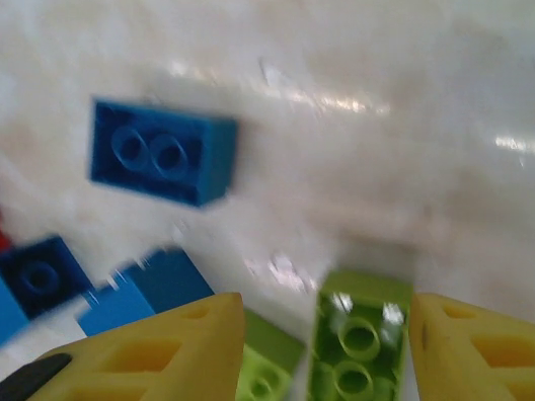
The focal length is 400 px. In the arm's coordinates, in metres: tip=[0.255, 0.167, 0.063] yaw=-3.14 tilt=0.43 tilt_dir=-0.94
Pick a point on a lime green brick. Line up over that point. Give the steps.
Lime green brick: pixel (357, 340)
Going straight down, the gripper lands at: (365, 242)
Error right in the picture ≈ 0.001 m
Error up in the picture ≈ -0.028 m
Picture right, in the arm's axes = (cos(yaw), sin(yaw)) = (cos(-3.14), sin(-3.14)) = (-1.000, -0.002)
Picture up, in the arm's axes = (-sin(yaw), cos(yaw)) = (0.002, -1.000)
Move = error right * picture right + error up * picture up = 0.001 * (-1.000, -0.002) + (-0.028) * (0.002, -1.000) = (-0.001, 0.028) m
Goal = tip + move = (0.255, 0.167) + (-0.001, 0.028) = (0.254, 0.195) m
Length of the move = sqrt((-0.001)^2 + 0.028^2) = 0.028 m
Lined up to begin with (within 0.02 m)? 0.028 >= 0.02, so no
